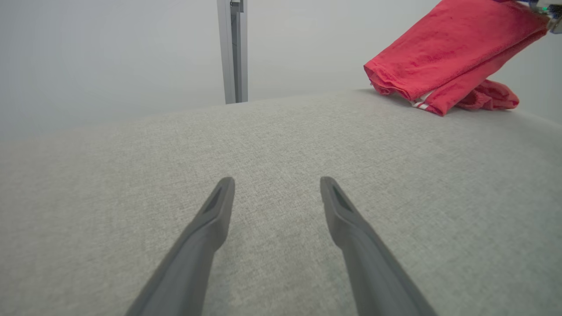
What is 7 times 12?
Seven times twelve is 84.
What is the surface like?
Plain, light grey and flat
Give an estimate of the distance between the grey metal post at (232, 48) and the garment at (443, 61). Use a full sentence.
A straight line from the grey metal post at (232, 48) to the garment at (443, 61) would be 43.7 centimeters long.
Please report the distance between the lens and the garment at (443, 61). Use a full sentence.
The z-distance from the camera to the garment at (443, 61) is 30.0 centimeters.
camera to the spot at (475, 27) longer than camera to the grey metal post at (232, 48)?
nope
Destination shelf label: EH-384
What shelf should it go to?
EH-384
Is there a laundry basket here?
No, there isn't one
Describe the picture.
A folded piece of red fabric sits at the upper right of a plain grey surface, with a metal post behind and two gripper fingers in front.
